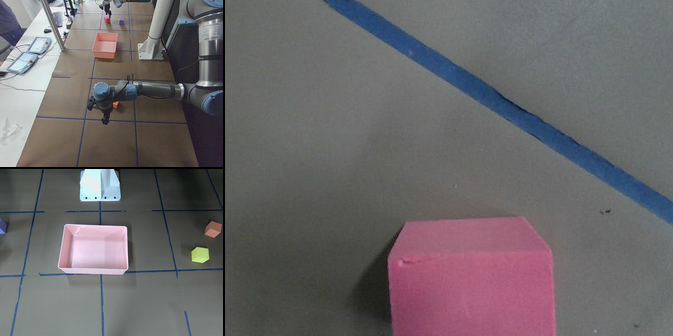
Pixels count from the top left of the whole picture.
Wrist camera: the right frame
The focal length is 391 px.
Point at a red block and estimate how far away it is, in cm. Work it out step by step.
Position in the image: (471, 297)
Edge pixels: (390, 298), (554, 292)
Apparent size = √((554 − 390)² + (298 − 292)²) = 164 px
Real size ≈ 6.2 cm
Depth = focal length × real size / apparent size = 391 × 6.2 / 164 = 14.8 cm
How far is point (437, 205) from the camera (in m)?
0.21
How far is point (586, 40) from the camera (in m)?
0.20
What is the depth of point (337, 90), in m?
0.20
